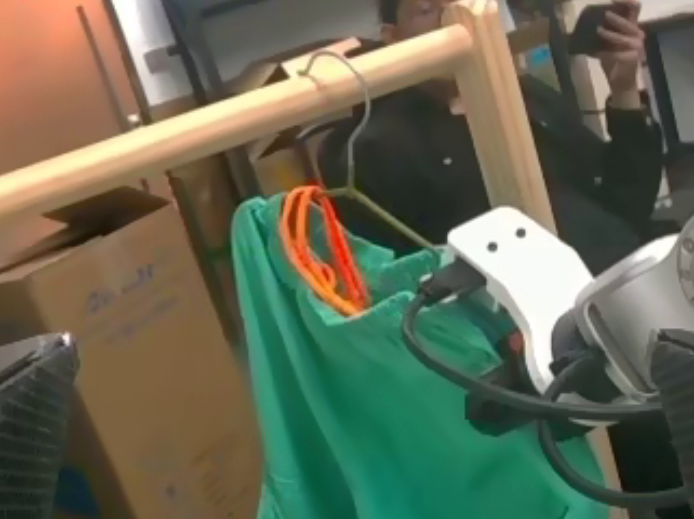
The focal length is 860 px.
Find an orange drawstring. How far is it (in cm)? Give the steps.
Location: (338, 282)
Opposite edges: (292, 264), (349, 242)
Span in the image = sqrt((349 - 292)^2 + (264 - 242)^2) = 61 px
Actual span ≈ 4.1 cm
Distance = focal length * actual span / span in the image = 860 * 4.1 / 61 = 57.8 cm
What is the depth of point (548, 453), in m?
0.355
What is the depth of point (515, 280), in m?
0.360
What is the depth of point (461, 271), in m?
0.376
